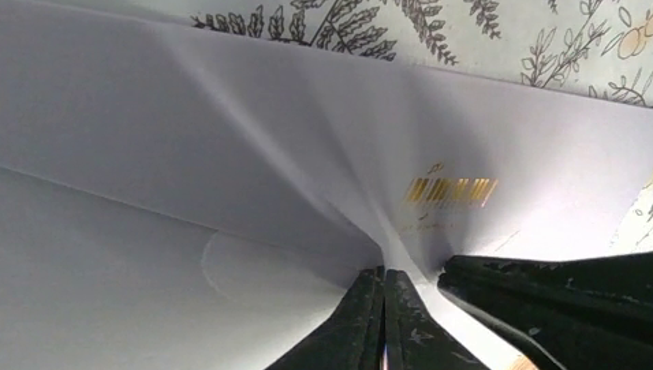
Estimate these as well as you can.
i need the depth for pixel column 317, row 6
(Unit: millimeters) 102 mm
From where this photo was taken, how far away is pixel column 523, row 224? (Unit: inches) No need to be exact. 7 in
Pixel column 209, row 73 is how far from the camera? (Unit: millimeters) 99 mm
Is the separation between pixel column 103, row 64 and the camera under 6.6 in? yes
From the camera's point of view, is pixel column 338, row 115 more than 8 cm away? yes
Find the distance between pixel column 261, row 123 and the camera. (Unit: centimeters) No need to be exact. 11 cm
